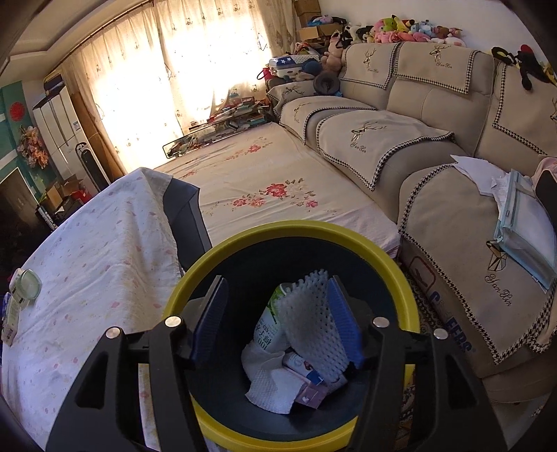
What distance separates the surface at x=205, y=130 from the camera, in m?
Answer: roughly 2.13 meters
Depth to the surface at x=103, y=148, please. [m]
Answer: roughly 1.88 meters
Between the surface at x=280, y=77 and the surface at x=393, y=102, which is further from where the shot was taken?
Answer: the surface at x=280, y=77
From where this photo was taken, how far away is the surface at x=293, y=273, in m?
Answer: roughly 0.26 meters
